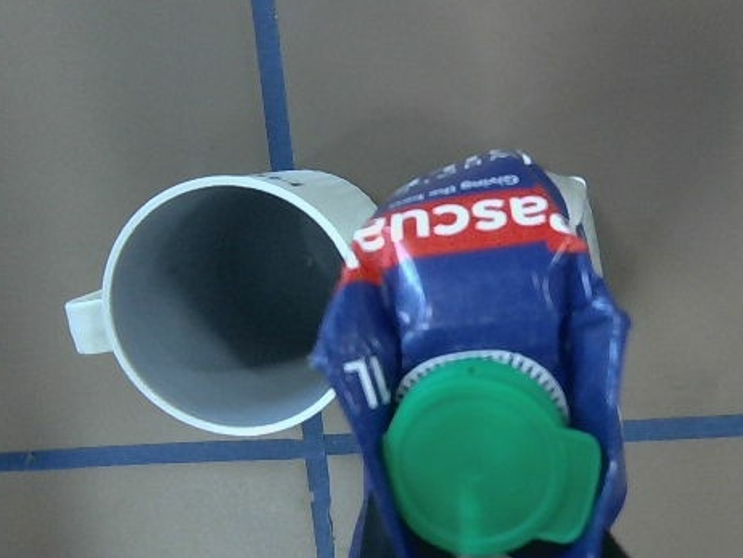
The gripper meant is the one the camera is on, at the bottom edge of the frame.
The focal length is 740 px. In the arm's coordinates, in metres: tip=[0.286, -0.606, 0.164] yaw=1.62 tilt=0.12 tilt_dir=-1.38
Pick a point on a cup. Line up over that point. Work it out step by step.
Cup: pixel (206, 307)
Going straight down, the gripper lands at: (479, 538)
Error right in the image ≈ -0.115 m
Error up in the image ≈ 0.028 m
Image right, in the arm's axes = (cos(yaw), sin(yaw)) = (cos(1.62), sin(1.62)) = (-0.049, 0.999)
Image up, in the arm's axes = (-sin(yaw), cos(yaw)) = (-0.999, -0.049)
Move = error right × image right + error up × image up = -0.115 × (-0.049, 0.999) + 0.028 × (-0.999, -0.049) = (-0.022, -0.116) m
New position = tip + move = (0.286, -0.606) + (-0.022, -0.116) = (0.264, -0.722) m
Length of the move = √((-0.022)² + (-0.116)²) = 0.118 m
Lined up before moving (within 0.02 m)? 0.118 ≥ 0.02, so no
